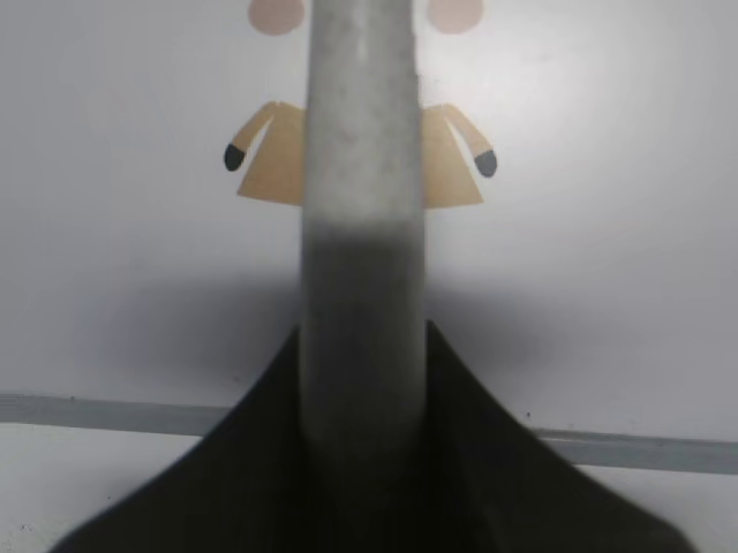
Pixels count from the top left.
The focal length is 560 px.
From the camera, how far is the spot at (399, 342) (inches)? The depth is 3.2 in.
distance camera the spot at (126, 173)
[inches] Roughly 6.0 in from the viewpoint.
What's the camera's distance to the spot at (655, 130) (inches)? Maybe 5.2 in.
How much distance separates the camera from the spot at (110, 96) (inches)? Roughly 5.9 in.
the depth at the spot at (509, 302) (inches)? Depth: 5.5 in.
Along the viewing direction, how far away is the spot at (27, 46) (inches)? Roughly 6.0 in.
